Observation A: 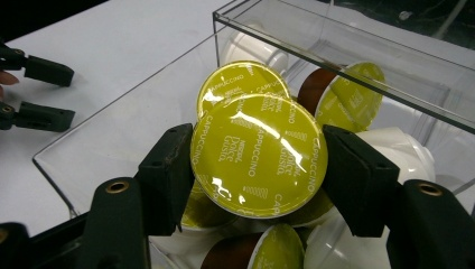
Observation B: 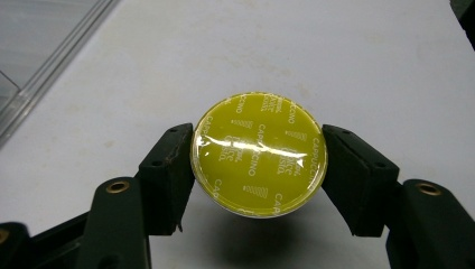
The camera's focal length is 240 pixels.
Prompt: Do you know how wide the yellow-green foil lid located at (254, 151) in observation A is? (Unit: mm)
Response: Around 45 millimeters, I'd say.

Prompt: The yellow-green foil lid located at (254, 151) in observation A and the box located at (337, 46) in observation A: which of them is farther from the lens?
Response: The box is more distant.

